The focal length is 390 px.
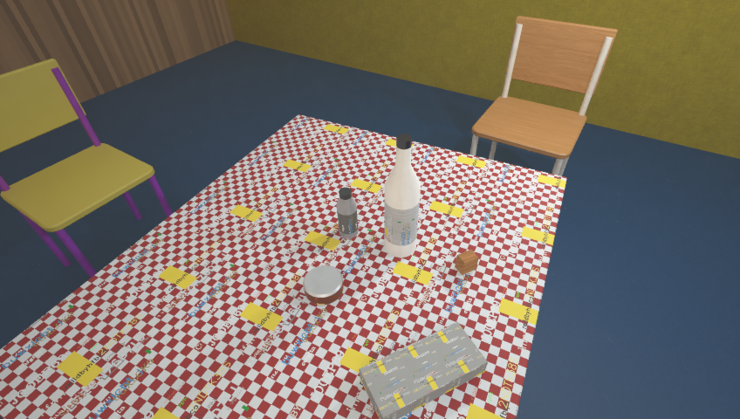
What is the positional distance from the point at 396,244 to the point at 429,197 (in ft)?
0.789

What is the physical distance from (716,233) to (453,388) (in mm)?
1984

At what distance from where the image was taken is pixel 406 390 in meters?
0.656

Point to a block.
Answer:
[466, 262]

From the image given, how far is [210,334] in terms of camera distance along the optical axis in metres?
0.787

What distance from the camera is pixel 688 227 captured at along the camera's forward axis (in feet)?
6.431

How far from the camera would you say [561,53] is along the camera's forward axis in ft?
5.915

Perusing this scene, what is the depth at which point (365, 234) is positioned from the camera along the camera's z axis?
0.986 meters

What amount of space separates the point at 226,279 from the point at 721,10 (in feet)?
8.931

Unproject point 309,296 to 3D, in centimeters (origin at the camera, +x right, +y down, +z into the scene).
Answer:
(-12.7, 18.1, 82.3)

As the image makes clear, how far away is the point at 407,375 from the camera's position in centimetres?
67.5

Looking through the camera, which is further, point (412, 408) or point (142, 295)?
point (142, 295)

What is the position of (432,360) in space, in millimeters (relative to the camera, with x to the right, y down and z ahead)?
(110, 266, 693)

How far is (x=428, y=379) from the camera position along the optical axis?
66.9cm

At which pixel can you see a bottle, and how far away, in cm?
(401,202), 81.2 cm

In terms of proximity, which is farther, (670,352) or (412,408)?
(670,352)

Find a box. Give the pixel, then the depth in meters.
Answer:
(421, 372), 0.679 meters

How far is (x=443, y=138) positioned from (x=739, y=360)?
1794mm

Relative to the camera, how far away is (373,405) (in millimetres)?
674

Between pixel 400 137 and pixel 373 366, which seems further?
pixel 400 137
